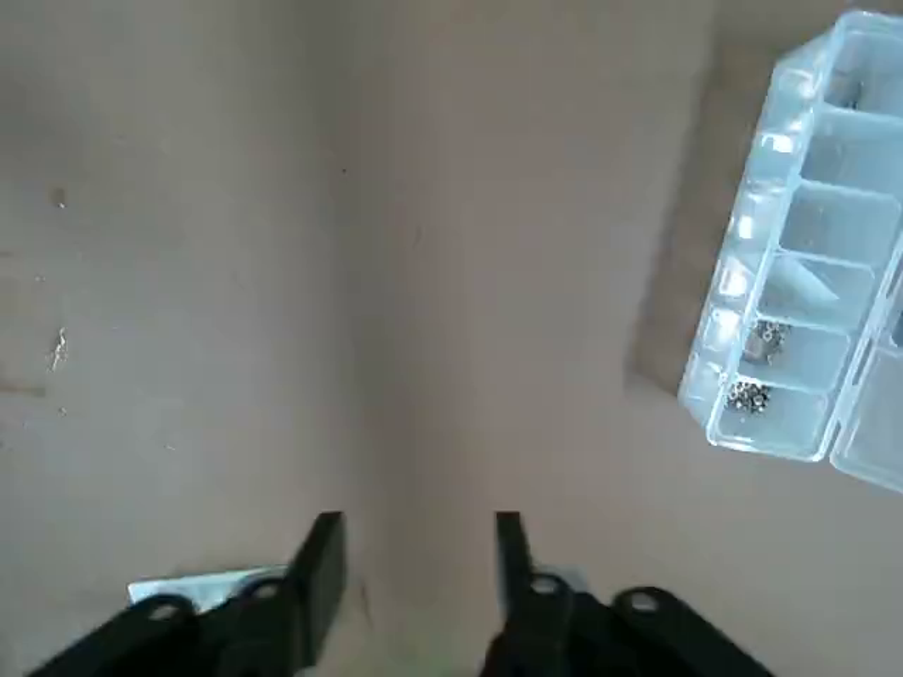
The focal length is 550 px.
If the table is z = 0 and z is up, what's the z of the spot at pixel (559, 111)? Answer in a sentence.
Relative to the table, the height of the spot at pixel (559, 111) is 0.0 cm.
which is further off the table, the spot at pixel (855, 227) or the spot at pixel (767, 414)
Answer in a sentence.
Of the spot at pixel (855, 227) and the spot at pixel (767, 414), the spot at pixel (855, 227) is higher.
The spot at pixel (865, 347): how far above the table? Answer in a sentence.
Relative to the table, the height of the spot at pixel (865, 347) is 11.2 cm.
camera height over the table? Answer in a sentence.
The lens's height over the table is 56.2 cm.
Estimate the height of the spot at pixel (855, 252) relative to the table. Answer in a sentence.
The spot at pixel (855, 252) is 8.7 cm above the table.
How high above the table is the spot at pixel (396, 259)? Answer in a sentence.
The spot at pixel (396, 259) is 0.0 cm above the table.
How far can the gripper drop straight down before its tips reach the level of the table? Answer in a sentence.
The tool tip's height over the table is 42.4 cm.
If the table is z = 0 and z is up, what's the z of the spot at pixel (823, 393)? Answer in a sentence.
The spot at pixel (823, 393) is 10.0 cm above the table.
